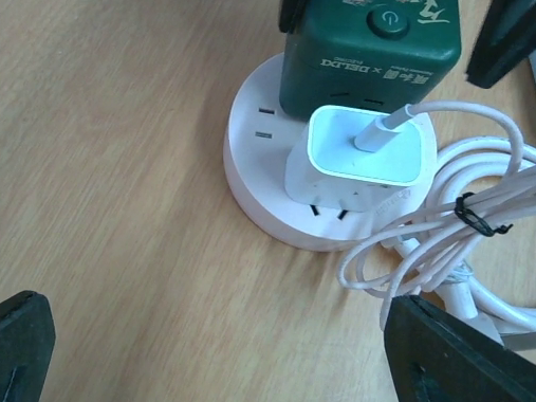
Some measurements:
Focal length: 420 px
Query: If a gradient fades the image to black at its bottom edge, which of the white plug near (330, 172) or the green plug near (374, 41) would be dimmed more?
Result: the white plug
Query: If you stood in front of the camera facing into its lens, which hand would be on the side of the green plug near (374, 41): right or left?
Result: left
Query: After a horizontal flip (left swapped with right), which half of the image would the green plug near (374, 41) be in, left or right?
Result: left
